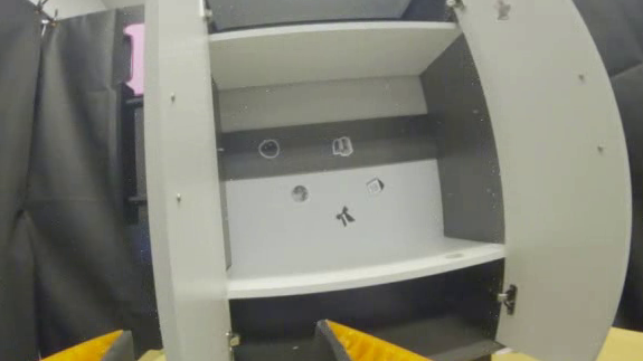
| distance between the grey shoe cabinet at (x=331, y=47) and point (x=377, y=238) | 454 millimetres. |
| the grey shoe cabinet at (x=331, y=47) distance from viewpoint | 644 millimetres. |
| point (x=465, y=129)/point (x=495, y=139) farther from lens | Point (x=465, y=129). |
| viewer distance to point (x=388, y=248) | 769 millimetres. |
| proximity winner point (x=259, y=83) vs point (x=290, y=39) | Point (x=290, y=39). |
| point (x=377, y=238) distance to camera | 771 millimetres. |
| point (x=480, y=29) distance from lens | 542 millimetres. |
